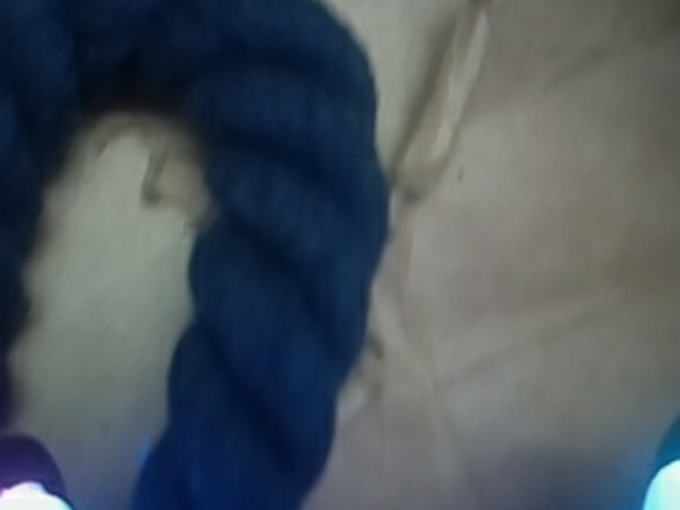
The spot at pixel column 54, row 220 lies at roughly 3.2 inches from the camera.
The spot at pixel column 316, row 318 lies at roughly 2.6 inches from the camera.
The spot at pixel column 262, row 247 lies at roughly 2.6 inches from the camera.
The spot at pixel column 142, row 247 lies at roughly 3.3 inches from the camera.
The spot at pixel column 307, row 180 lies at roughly 2.7 inches from the camera.
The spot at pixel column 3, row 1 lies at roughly 2.7 inches from the camera.
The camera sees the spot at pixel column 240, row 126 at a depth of 2.7 inches.
